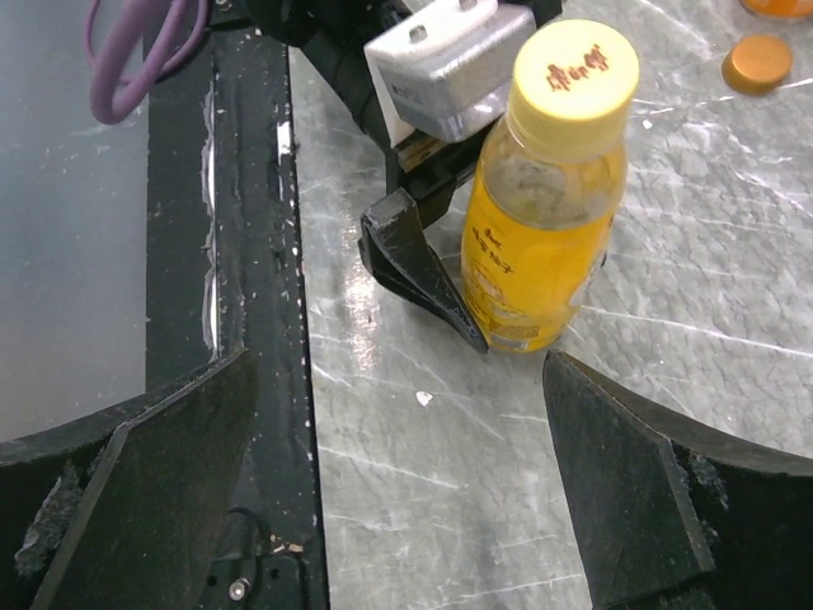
For someone facing the lens head-on, which arm, left or right, would have to reach across their body to touch the cap located at (577, 70)?

right

Relative to the cap located at (577, 70), does the gripper go toward or away from it when sliding slightly right in the camera's view?

toward

